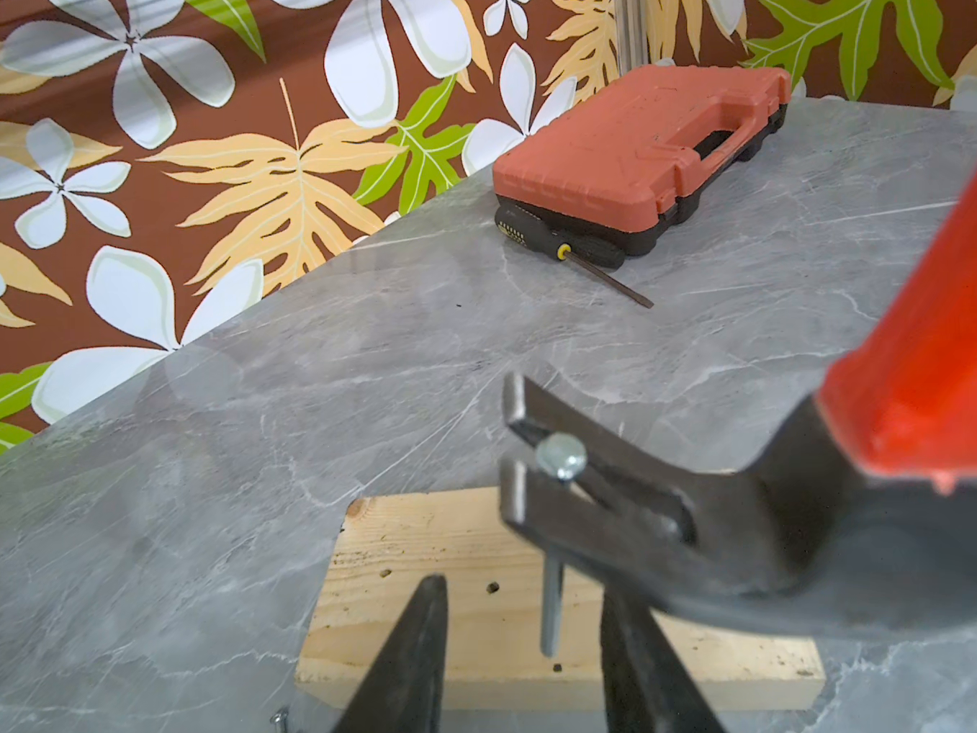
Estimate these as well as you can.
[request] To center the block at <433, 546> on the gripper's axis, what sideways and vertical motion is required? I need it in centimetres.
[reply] Left: 4.1 centimetres; down: 9.9 centimetres.
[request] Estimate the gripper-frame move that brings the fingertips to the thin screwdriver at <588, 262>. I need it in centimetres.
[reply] Right: 5.9 centimetres; down: 5.4 centimetres; forward: 34.0 centimetres.
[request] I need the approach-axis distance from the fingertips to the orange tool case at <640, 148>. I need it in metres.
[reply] 0.389 metres.
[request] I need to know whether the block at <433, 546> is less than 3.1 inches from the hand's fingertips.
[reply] No.
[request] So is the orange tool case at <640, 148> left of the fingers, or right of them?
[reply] Right.
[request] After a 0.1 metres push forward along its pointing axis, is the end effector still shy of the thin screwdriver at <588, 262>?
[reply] Yes.
